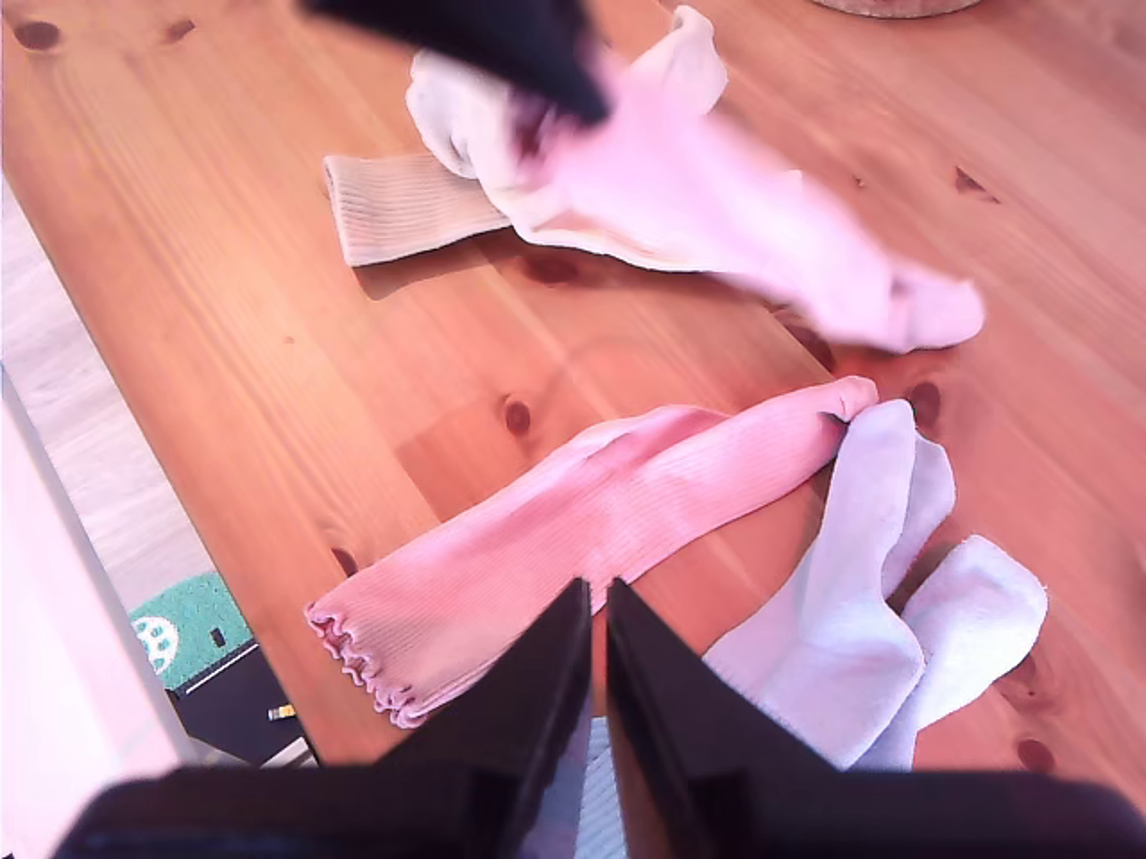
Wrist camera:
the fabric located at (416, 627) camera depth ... 32.1 centimetres
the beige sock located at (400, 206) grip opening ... 7.3 centimetres
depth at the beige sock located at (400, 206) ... 40.6 centimetres
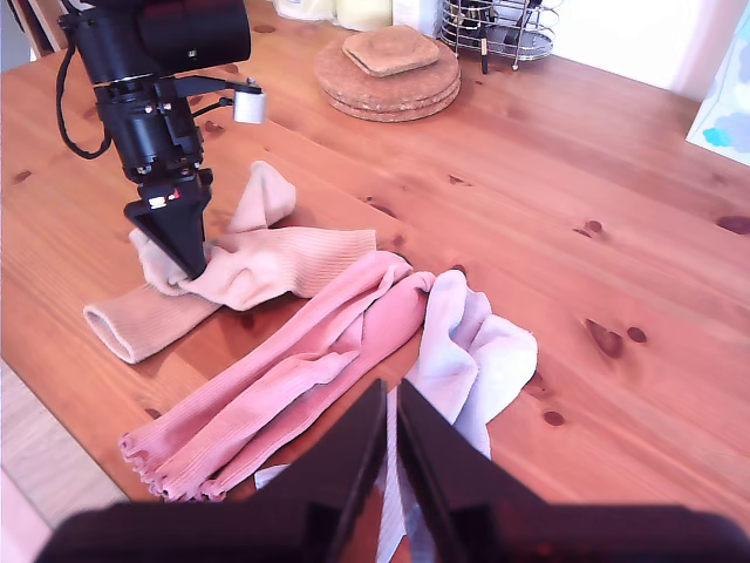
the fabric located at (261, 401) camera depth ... 35.3 centimetres
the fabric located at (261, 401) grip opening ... 6.4 centimetres
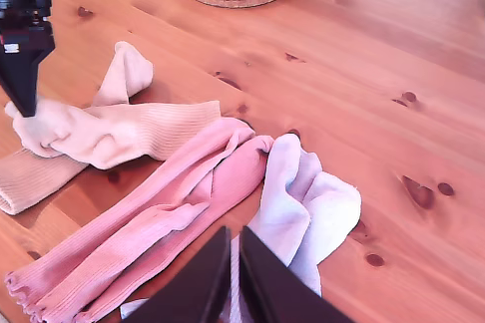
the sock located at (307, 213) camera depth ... 34.2 centimetres
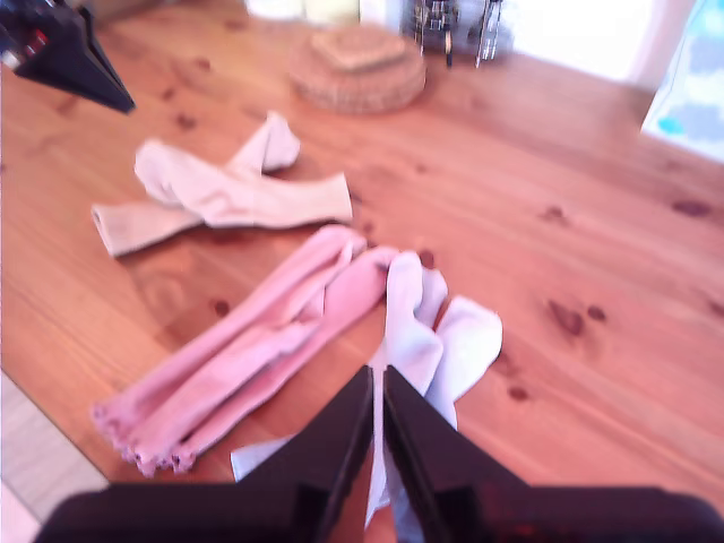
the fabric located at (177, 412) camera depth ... 33.4 centimetres
